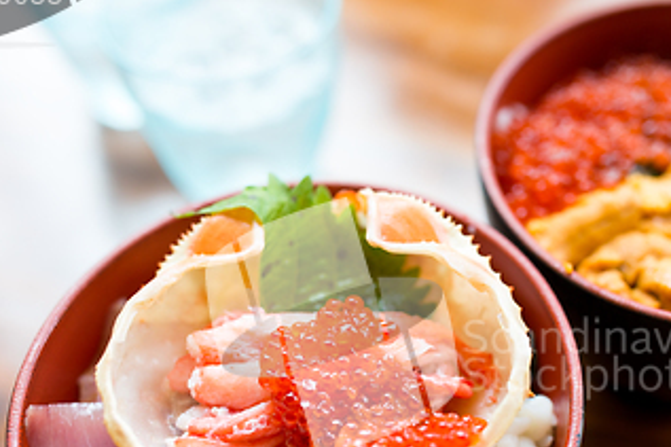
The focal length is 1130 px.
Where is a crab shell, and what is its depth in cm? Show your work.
Location: (223, 289)
Opposite edges: (96, 373), (519, 310)
Span in the image = sqrt((519 - 96)^2 + (373 - 310)^2) = 428 px
Actual span: about 11.0 cm
Distance = focal length * actual span / span in the image = 1130 * 11.0 / 428 = 29.0 cm
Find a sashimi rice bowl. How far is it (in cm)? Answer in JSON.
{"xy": [297, 431], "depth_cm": 27.6}
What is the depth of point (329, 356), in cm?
28.2
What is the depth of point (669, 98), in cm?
39.5
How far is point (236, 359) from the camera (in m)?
0.289
